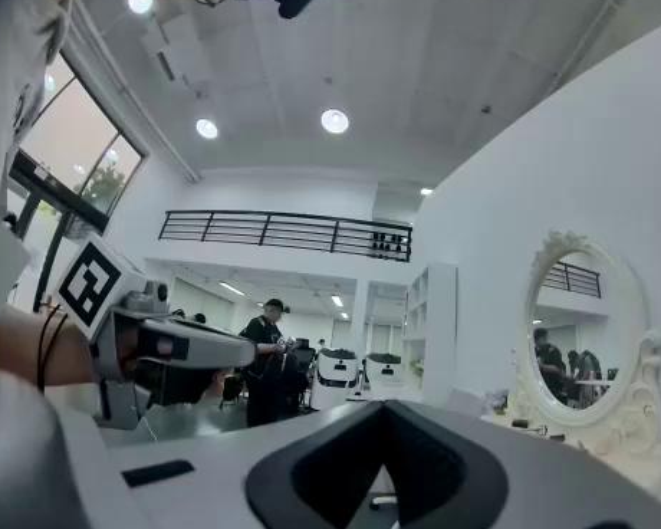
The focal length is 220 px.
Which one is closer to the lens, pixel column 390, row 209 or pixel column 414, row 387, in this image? Pixel column 414, row 387
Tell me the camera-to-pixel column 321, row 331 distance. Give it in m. ~5.80 m
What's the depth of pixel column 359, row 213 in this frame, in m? ~4.58 m
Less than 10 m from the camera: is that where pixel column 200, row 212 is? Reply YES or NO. YES
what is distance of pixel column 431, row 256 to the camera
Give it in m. ~2.46 m
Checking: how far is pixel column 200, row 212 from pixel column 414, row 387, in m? ~5.72 m
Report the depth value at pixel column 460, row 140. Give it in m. ~3.73 m
